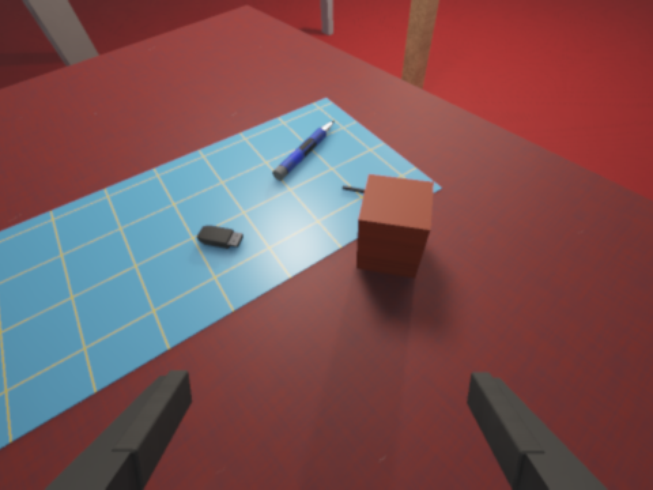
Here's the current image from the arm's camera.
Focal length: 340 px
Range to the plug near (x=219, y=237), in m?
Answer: 0.297
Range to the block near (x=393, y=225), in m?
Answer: 0.226
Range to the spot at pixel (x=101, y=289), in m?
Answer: 0.283
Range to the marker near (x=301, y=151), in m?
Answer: 0.356
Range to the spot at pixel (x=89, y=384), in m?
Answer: 0.238
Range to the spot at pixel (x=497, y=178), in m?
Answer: 0.336
